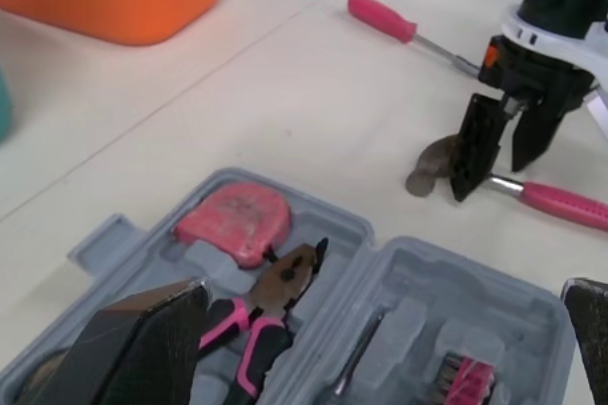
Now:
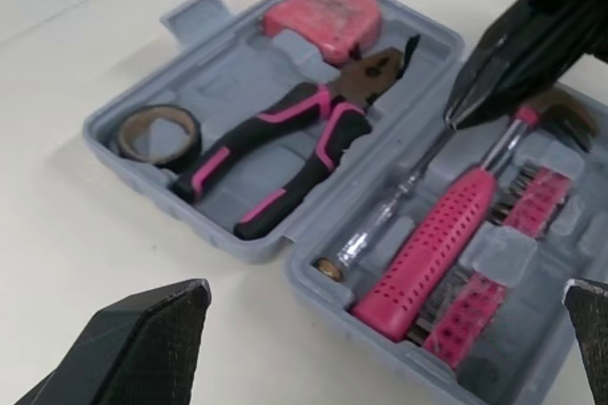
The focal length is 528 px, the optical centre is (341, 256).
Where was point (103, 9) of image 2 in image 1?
[12, 234]
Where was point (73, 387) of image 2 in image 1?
on the gripper
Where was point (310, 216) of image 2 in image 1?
out of view
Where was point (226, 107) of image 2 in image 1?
hidden
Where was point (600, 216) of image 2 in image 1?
[527, 402]
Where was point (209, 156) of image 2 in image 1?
hidden
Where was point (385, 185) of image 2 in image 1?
out of view
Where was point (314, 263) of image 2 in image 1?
out of view
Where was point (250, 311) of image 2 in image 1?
out of view
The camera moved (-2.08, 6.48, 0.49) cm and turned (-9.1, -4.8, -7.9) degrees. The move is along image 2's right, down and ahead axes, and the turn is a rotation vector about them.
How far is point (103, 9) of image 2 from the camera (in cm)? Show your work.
In image 1: (12, 234)
Lens distortion: small
Without the rotation = (12, 234) rotated by (9.1, 4.8, 7.9) degrees = (75, 110)
Disparity in y = 110 - 9 = 101 px
Pixels from centre = 110 - 256 = -146 px
Depth = (focal length * move down - pixels from centre * move ahead) / disparity = (528 * 6.48 - (-146) * 0.49) / 101 = (3421.44 - (-71.54)) / 101 = 3492.98 / 101 = 34.6 cm
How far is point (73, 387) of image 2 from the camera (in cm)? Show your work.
In image 1: it moves with the camera, so can't triangulate
Depth by eye ~ 6.2 cm
